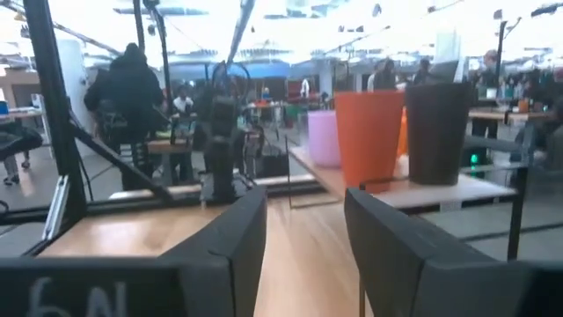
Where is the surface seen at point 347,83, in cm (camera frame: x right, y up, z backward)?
(102.9, 116.3, -442.1)

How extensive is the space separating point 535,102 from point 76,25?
562.4 centimetres

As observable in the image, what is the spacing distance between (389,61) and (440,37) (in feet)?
2.73

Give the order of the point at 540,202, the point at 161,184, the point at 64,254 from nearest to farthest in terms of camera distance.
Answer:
the point at 64,254 < the point at 161,184 < the point at 540,202

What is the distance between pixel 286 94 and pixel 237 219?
15.147 feet

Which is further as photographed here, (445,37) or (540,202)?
(445,37)

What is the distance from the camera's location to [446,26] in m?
4.08

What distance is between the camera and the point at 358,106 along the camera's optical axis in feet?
1.07

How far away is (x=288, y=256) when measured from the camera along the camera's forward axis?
1.581 ft

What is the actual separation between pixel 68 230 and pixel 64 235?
2.9 centimetres

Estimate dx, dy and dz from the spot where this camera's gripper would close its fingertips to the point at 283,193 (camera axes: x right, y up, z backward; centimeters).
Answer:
(-0.5, -7.7, -67.2)

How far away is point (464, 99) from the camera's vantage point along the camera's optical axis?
0.33m

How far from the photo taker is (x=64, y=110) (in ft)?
2.13

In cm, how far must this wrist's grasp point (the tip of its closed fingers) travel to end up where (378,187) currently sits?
26.4

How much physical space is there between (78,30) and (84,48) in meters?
0.25

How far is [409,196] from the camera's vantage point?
1.067 feet

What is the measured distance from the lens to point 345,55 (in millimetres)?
4385

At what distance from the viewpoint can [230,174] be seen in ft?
2.50

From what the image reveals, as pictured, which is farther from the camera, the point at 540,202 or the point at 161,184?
the point at 540,202

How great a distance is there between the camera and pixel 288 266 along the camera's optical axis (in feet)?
1.49

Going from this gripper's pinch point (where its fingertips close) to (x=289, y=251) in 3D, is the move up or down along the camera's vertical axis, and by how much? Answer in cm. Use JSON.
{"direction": "down", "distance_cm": 14.4}

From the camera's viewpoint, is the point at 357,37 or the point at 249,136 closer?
the point at 249,136

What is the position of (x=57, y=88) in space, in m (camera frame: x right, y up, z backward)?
(-0.502, 0.156, -0.633)

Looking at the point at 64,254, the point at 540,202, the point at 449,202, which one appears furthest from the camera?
the point at 540,202

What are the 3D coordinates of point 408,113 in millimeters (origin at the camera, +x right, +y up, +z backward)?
(166, 59, -372)

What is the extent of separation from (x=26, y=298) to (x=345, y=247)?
504mm

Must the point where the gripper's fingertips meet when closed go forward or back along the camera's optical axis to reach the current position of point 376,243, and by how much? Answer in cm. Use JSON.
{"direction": "back", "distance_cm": 2.9}
